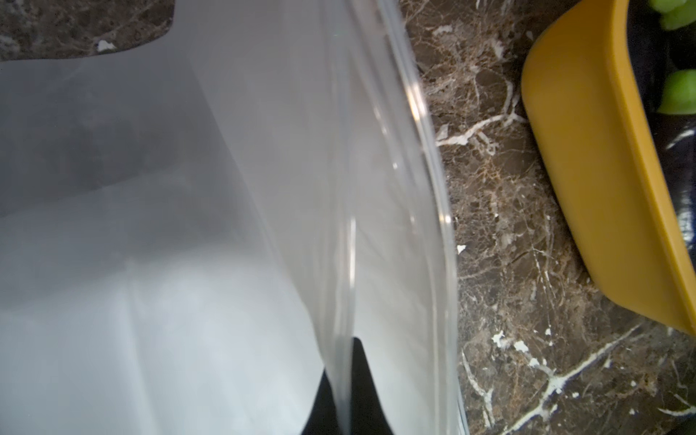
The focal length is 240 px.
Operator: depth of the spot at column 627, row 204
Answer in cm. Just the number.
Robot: 14.4
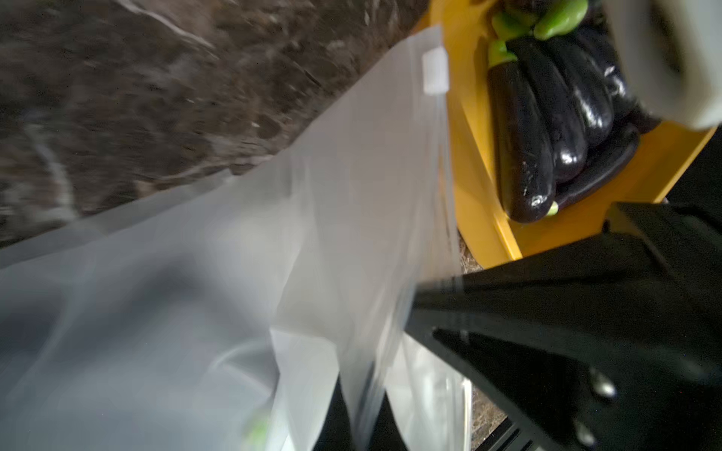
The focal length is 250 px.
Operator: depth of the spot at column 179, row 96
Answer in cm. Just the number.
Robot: 16.3
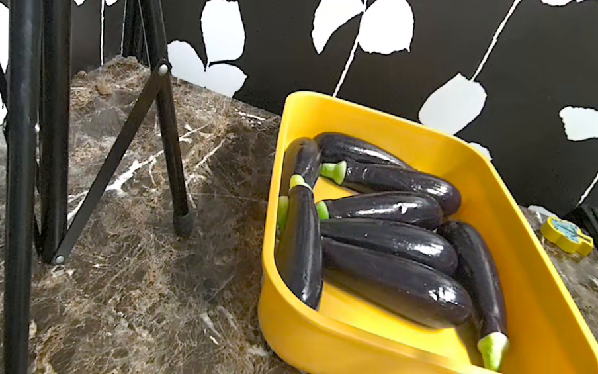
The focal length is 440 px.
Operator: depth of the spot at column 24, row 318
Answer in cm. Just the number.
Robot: 21.5
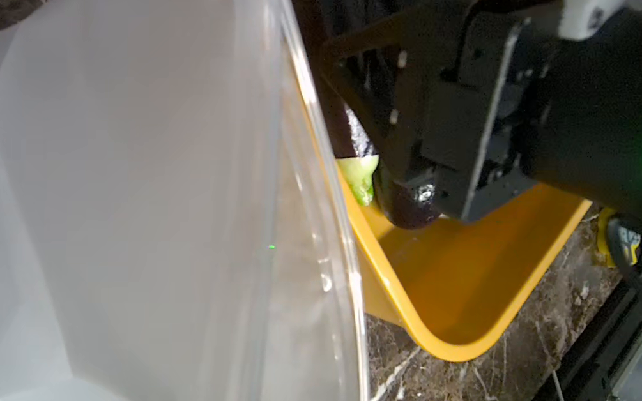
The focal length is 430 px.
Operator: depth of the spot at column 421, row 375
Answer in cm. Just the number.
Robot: 33.2
